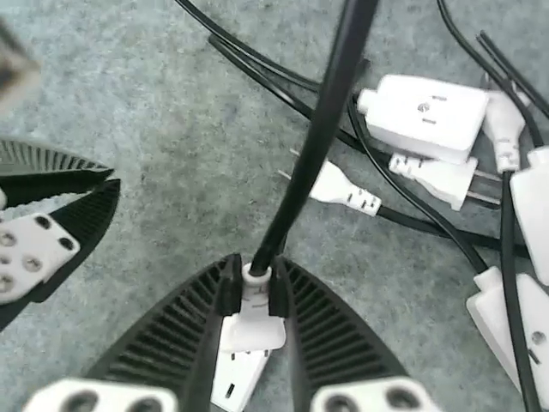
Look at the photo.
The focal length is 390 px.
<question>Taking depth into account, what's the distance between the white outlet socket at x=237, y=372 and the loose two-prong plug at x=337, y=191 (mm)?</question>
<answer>About 97 mm apart.</answer>
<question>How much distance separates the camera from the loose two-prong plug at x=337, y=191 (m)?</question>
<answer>0.192 m, roughly.</answer>
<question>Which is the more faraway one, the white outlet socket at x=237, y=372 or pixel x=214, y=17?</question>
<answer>That would be pixel x=214, y=17.</answer>
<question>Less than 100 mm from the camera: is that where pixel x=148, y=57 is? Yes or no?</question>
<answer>No</answer>
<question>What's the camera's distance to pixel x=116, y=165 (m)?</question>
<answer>The depth is 0.224 m.</answer>
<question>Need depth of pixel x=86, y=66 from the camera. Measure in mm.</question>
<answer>Roughly 236 mm.</answer>
